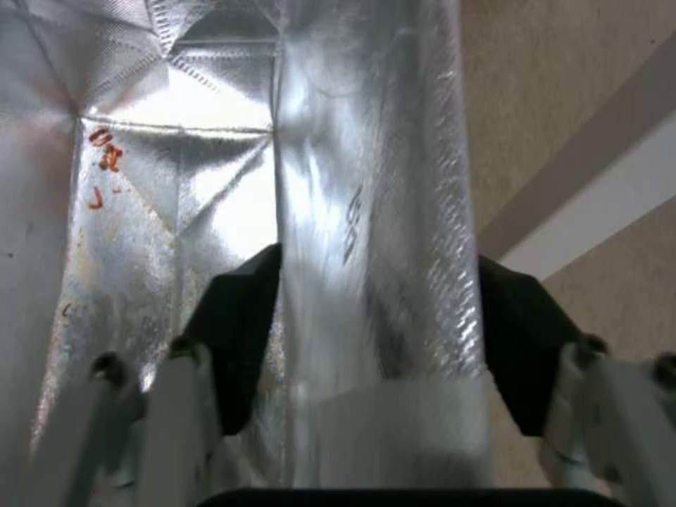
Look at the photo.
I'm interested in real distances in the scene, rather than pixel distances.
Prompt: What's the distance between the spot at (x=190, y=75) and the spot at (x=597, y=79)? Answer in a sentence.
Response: The segment joining the spot at (x=190, y=75) and the spot at (x=597, y=79) has a length of 23 inches.

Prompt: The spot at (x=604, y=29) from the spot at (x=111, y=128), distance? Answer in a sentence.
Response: Between the spot at (x=604, y=29) and the spot at (x=111, y=128), the distance is 29 inches.

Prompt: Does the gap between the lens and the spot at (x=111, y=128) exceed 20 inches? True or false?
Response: False.

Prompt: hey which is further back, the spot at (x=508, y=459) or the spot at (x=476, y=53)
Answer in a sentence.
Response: Between the spot at (x=508, y=459) and the spot at (x=476, y=53), the more distant from the lens is the spot at (x=476, y=53).

